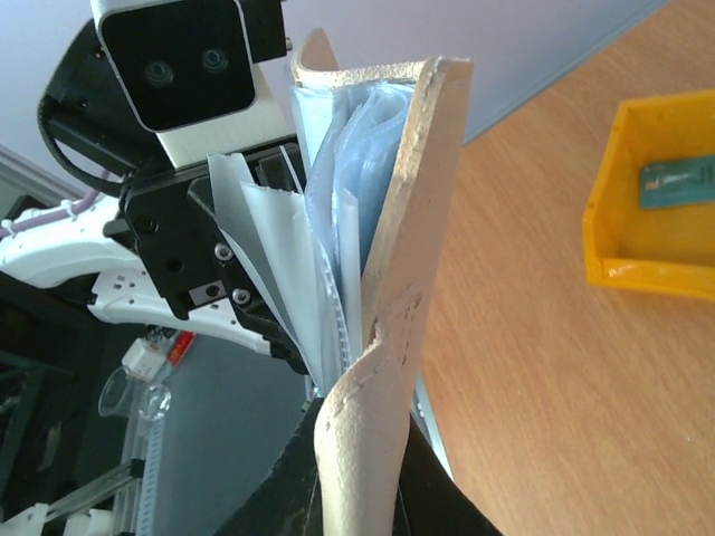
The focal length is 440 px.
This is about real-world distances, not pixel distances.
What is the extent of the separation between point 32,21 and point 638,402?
729 millimetres

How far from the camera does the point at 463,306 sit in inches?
20.63

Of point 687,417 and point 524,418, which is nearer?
point 687,417

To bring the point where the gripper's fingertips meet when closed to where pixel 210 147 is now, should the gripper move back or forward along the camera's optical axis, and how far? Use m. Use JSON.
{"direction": "forward", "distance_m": 0.075}

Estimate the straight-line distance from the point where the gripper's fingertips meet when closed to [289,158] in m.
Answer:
0.101

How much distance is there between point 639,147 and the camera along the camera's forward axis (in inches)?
17.48

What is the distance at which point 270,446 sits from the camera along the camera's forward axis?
1.974 ft

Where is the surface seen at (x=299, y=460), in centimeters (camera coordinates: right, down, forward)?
(-0.8, 2.9, 6.5)

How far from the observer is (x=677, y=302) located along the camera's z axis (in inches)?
15.24

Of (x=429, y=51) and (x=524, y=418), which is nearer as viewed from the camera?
(x=524, y=418)

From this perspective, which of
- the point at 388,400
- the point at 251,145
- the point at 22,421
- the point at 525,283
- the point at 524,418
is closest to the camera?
the point at 388,400

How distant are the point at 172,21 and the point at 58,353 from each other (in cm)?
398.1

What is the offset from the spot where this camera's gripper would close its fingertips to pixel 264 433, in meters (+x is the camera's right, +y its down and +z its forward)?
(-0.128, 0.206, 0.525)

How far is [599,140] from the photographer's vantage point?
515mm

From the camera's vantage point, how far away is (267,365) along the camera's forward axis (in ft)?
2.250

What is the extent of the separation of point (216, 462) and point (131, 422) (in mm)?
281

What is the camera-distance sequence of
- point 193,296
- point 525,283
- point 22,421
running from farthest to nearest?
1. point 22,421
2. point 525,283
3. point 193,296

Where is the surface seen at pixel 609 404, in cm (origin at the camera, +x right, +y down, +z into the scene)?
(22.5, 12.3, 38.3)

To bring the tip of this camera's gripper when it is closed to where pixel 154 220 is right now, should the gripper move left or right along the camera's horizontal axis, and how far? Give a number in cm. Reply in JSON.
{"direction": "left", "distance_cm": 7.5}

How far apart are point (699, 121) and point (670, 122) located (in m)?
0.022

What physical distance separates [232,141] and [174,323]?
357 millimetres

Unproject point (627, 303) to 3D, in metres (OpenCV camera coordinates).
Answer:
(0.259, 0.037, 0.413)

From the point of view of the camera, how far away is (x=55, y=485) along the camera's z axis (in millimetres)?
2631

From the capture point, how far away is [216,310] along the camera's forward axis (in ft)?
1.530

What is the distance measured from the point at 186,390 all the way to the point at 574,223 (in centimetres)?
68.7

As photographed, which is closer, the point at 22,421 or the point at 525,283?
the point at 525,283

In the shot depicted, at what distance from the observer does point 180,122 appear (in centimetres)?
15.7
